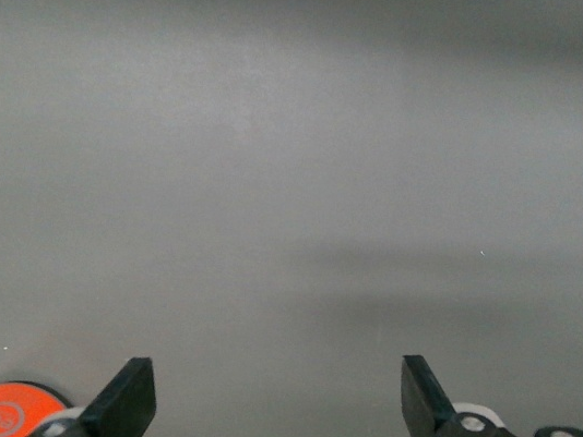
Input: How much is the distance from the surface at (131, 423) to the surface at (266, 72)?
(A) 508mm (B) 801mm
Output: (A) 508mm
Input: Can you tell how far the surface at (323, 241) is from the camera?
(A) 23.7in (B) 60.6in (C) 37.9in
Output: (A) 23.7in
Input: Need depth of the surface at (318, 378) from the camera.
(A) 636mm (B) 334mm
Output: (A) 636mm
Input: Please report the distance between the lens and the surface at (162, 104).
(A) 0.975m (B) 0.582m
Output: (B) 0.582m
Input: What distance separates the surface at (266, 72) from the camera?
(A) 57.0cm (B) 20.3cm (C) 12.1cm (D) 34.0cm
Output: (A) 57.0cm
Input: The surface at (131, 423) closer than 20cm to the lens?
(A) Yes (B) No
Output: (A) Yes
